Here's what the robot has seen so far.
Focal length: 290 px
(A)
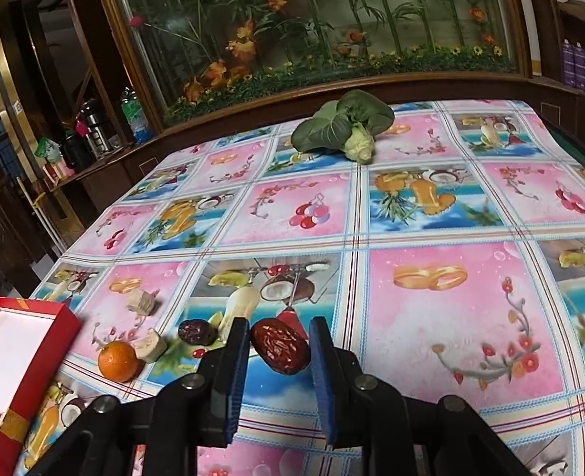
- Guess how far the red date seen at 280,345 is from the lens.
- approx. 0.109 m
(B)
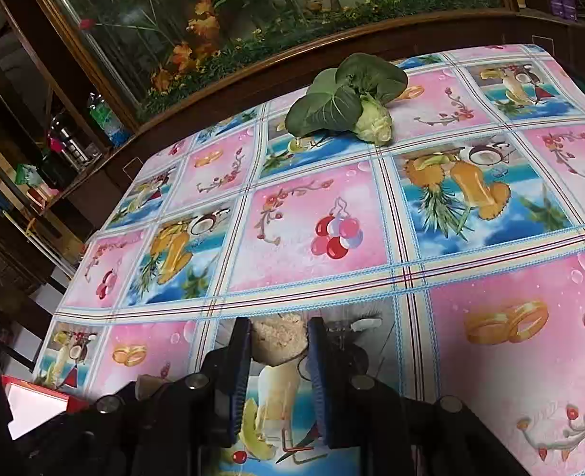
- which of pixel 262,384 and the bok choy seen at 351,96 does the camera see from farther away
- the bok choy seen at 351,96
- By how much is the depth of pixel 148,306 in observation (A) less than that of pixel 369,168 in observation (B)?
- 0.035 m
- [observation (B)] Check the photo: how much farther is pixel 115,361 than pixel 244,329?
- approx. 0.111 m
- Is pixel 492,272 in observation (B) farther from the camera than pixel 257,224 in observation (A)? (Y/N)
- N
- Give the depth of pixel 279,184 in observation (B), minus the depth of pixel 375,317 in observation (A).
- 0.126 m
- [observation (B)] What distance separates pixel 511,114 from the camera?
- approx. 0.233 m
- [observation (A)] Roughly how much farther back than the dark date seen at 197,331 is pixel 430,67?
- approx. 0.794 m
